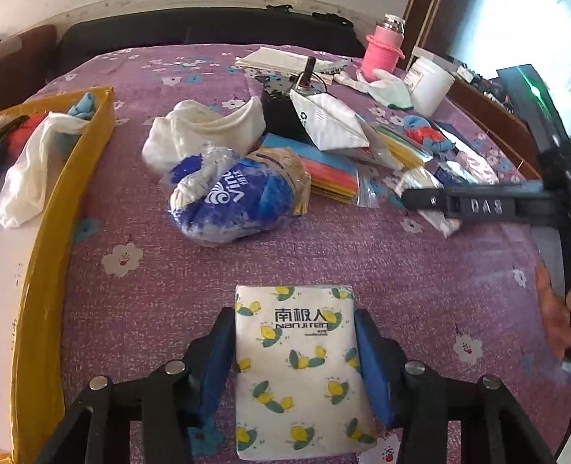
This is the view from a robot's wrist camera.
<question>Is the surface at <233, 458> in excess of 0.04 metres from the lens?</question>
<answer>yes</answer>
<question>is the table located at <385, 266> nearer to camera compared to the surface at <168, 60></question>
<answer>yes</answer>
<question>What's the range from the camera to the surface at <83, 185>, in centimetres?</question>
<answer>14.8</answer>
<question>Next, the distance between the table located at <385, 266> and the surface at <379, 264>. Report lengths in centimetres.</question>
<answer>0.5</answer>
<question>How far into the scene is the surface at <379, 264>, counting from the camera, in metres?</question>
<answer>0.167</answer>
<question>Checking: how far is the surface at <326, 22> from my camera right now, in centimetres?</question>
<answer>124.6</answer>
